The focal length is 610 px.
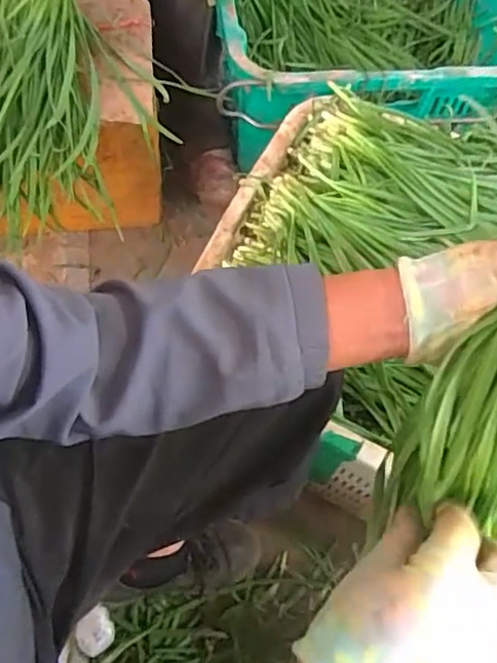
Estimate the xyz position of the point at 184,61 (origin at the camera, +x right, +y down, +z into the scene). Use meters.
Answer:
(-0.119, -0.498, 1.084)

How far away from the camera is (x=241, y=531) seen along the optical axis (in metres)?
0.902

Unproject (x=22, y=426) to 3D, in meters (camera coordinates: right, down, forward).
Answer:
(-0.159, 0.066, 0.421)

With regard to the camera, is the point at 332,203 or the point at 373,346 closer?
the point at 373,346

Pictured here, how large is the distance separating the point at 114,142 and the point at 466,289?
69.0 centimetres

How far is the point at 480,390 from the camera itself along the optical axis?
0.410 m

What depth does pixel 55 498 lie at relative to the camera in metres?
0.500

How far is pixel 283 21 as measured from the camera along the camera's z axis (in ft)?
3.634

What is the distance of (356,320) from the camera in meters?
0.425

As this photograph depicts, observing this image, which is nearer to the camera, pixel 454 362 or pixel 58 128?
pixel 454 362

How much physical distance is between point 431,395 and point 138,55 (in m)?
0.717

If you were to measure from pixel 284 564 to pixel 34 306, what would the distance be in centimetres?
66.3

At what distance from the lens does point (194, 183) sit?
3.549ft

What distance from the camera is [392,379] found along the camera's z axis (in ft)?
2.210

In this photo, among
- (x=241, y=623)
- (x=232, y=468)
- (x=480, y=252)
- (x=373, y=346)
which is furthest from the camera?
(x=241, y=623)

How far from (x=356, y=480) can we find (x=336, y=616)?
39.9 cm

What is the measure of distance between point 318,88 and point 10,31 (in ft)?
1.494

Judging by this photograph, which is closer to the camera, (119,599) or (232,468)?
(232,468)

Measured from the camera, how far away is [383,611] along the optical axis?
35.5 centimetres

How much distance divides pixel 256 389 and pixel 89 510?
0.191m

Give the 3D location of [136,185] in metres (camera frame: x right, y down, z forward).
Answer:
(-0.199, -0.259, 1.049)

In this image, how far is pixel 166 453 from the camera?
493 mm

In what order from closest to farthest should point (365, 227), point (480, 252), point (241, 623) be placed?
1. point (480, 252)
2. point (365, 227)
3. point (241, 623)
